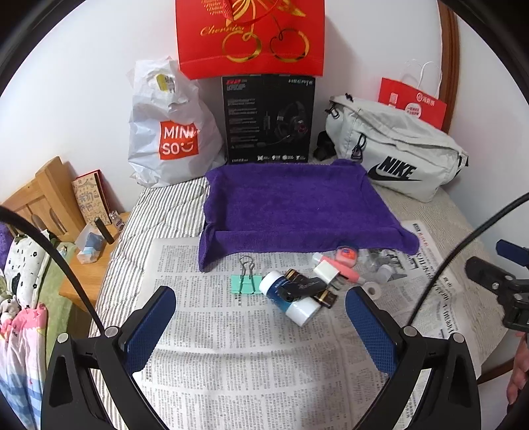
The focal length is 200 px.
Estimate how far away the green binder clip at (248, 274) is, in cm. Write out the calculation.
True span: about 4.2 cm
Opposite edges: (230, 275), (259, 274)
Span in the image = sqrt((259 - 230)^2 + (275 - 274)^2) = 29 px
Depth = focal length * true span / span in the image = 200 * 4.2 / 29 = 29.0 cm
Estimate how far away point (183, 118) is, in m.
0.317
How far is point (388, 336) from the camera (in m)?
0.061
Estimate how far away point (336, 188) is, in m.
0.422
